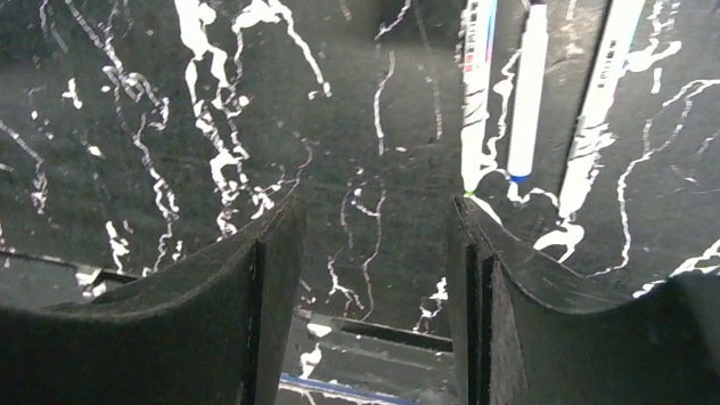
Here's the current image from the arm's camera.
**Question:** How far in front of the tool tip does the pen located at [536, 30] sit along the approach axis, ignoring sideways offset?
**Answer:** 8.2 cm ahead.

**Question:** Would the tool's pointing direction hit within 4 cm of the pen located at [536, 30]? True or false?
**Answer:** false

